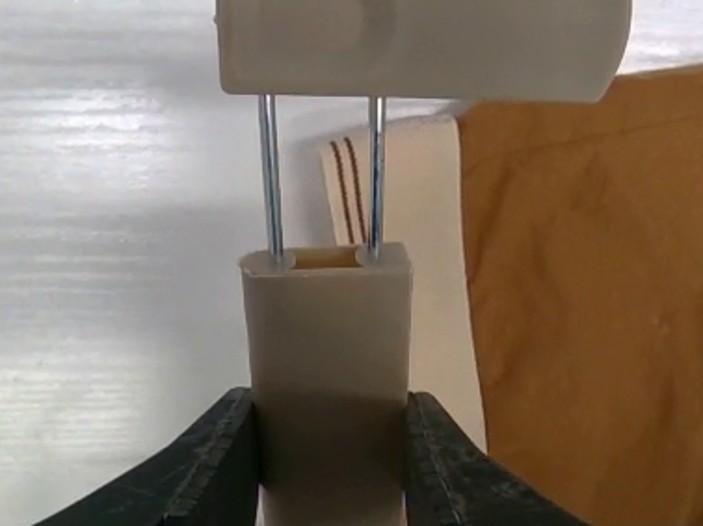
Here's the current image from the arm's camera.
Q1. Which way does the underwear seen at <690, 296> slide in the picture if it's pulled toward the wooden clip seen at <421, 19>, right or left?
a) right b) left
A1. b

Q2. Which way should I push the underwear seen at <690, 296> to get it farther from the wooden clip seen at <421, 19>: left or right, from the camera's view?
a) right b) left
A2. a

Q3. If the robot must leave behind whichever item appears nearer the top of the photo, which of the underwear seen at <690, 296> or the wooden clip seen at <421, 19> does it take?
a) the wooden clip b) the underwear
A3. b

